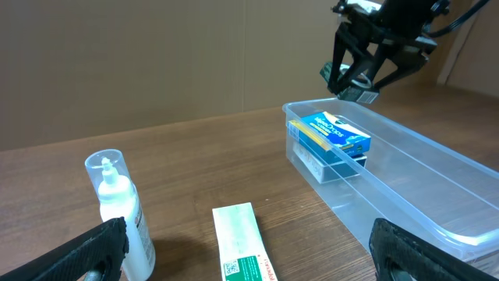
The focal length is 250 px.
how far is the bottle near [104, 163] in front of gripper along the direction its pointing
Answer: 10.7 cm.
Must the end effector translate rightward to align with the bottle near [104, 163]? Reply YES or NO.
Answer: NO.
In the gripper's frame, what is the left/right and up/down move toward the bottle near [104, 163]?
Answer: Left: 11.9 cm; down: 3.6 cm.
